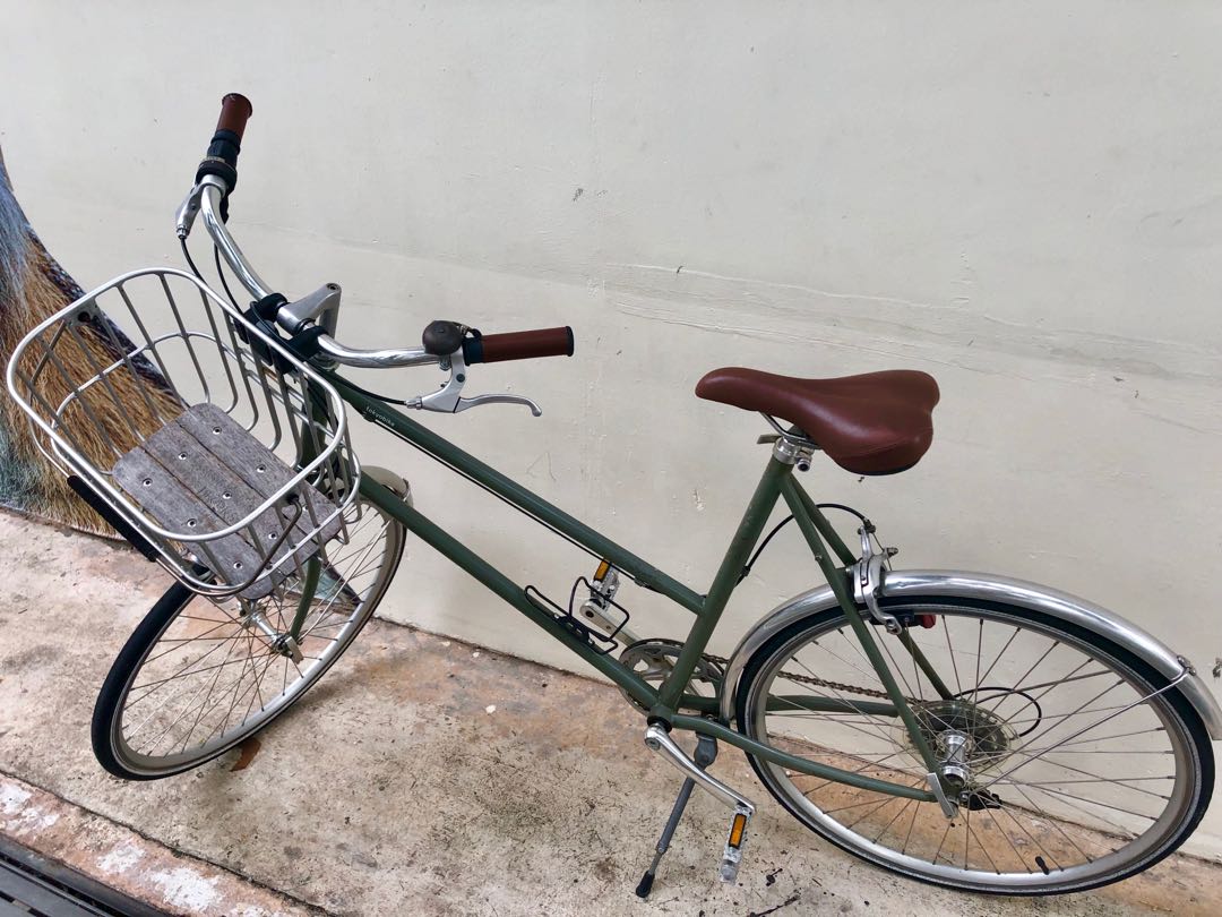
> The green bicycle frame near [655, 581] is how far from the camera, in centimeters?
122.0 centimeters.
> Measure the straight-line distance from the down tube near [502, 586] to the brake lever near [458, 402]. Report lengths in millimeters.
357 millimeters.
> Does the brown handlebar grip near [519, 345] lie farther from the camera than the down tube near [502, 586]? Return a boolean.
False
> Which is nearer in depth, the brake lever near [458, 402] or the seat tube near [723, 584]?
The brake lever.
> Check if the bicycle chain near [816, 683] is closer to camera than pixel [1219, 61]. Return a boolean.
False
